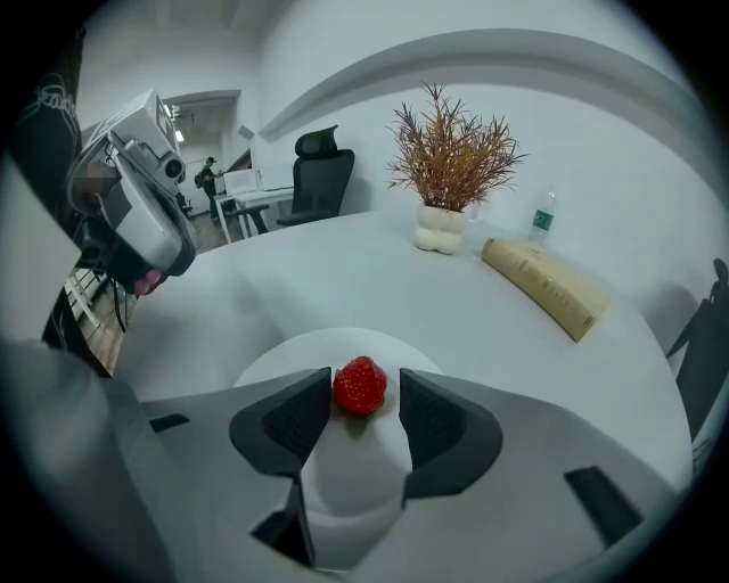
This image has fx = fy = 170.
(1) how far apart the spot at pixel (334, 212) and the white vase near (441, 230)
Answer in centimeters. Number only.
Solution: 77.6
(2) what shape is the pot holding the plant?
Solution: rounded and bulgy, like bubbles
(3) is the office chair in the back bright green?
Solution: no, the office chair is black.
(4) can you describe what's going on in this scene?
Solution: a gripper is reaching over a white table, with a red strawberry-like item between its two dark fingertips. farther back on the table are a plant in a white pot, a thick yellowish book and a clear bottle. an office chair, a desk and a person standing are visible in the background, and someone holds another device at the left.
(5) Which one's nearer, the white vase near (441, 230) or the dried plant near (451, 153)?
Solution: dried plant
